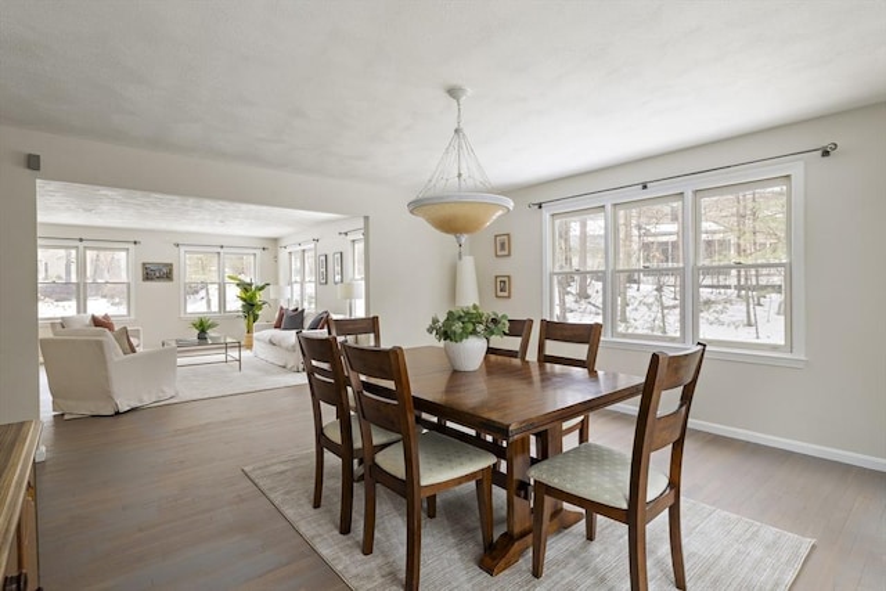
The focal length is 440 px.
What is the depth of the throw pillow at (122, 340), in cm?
480.1
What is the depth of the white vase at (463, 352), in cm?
244.1
